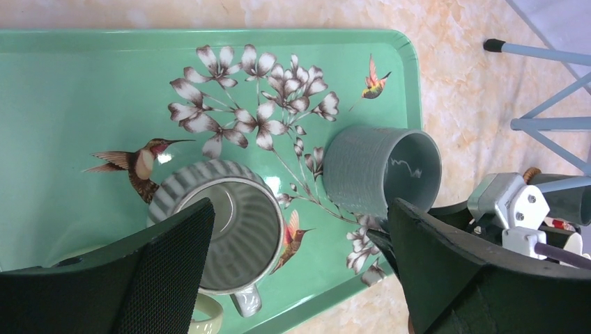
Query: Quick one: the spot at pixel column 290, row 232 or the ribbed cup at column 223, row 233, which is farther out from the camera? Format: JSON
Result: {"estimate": "spot at pixel column 290, row 232"}
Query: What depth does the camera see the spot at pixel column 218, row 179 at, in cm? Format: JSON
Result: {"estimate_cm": 20.2}
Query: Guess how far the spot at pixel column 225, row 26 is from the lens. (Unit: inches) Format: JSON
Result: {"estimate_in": 10.8}
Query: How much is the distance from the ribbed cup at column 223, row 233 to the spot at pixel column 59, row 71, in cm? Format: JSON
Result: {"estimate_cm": 17.9}
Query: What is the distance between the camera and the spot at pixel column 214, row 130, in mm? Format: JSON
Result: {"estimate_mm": 274}
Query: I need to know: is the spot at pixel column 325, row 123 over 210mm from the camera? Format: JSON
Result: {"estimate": true}
